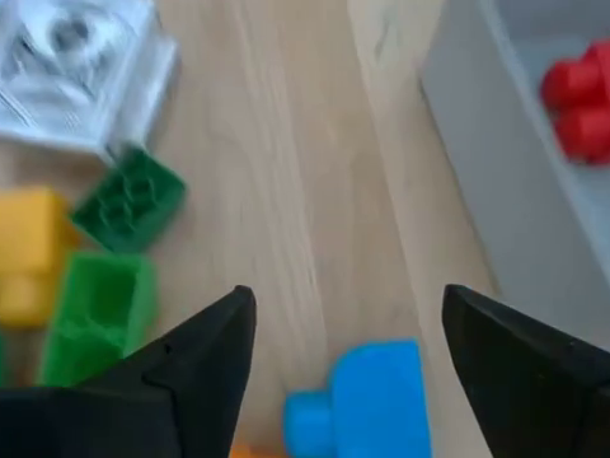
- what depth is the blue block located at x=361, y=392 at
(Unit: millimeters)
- Approx. 159mm.
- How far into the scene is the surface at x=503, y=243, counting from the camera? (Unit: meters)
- Approx. 0.196m.
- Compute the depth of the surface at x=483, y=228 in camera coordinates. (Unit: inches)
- Approx. 8.4in.
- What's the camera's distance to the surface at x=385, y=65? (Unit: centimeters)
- Approx. 25.4cm.
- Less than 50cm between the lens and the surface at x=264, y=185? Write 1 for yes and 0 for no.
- 1
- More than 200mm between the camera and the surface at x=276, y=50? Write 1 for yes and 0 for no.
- 1
